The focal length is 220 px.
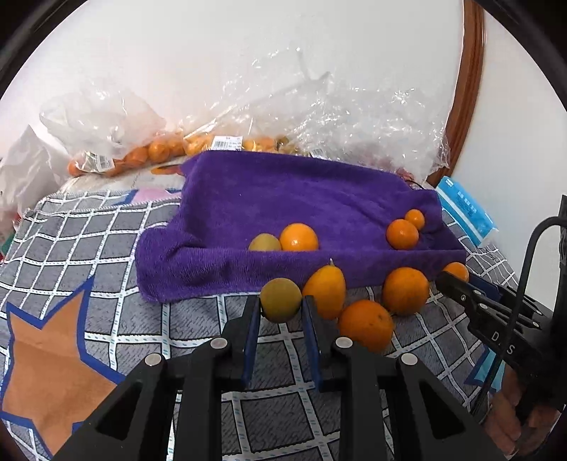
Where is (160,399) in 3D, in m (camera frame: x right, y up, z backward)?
(-0.039, -0.050, -0.050)

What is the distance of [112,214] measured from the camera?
7.76 inches

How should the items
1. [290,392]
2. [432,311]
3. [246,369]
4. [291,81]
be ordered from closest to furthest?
1. [246,369]
2. [290,392]
3. [432,311]
4. [291,81]

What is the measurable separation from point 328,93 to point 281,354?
1.378 ft

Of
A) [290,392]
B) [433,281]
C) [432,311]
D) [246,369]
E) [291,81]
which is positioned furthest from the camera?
[291,81]

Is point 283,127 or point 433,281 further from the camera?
point 283,127

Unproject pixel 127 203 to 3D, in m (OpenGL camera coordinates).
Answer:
(-0.185, 0.052, -0.214)

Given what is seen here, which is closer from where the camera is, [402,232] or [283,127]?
[402,232]

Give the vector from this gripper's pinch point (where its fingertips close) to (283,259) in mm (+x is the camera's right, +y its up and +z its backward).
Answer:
(3, 26, -16)

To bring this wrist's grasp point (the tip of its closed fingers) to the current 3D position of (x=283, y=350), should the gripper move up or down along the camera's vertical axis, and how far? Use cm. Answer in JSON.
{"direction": "down", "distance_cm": 3.3}

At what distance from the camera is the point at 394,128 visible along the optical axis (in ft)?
0.971

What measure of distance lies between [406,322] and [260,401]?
137mm

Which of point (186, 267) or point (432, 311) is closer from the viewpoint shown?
point (186, 267)

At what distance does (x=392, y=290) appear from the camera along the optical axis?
0.511ft

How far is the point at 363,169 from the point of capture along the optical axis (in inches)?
12.97

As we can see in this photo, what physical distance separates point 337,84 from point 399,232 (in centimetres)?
36.0

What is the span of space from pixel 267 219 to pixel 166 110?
334 mm

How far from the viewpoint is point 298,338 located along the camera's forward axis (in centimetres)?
14.0

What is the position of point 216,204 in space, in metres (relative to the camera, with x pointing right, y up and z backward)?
(-0.067, 0.045, -0.224)

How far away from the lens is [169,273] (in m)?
0.127

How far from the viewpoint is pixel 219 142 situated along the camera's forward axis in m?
0.324

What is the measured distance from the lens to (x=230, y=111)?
31.2cm

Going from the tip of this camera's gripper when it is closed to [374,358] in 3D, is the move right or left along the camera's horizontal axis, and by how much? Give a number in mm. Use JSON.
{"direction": "right", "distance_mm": 34}

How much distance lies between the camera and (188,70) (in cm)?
28.5

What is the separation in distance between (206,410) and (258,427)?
0.071m

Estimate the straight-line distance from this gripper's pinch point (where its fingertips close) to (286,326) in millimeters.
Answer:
26

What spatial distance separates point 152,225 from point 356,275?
0.635ft
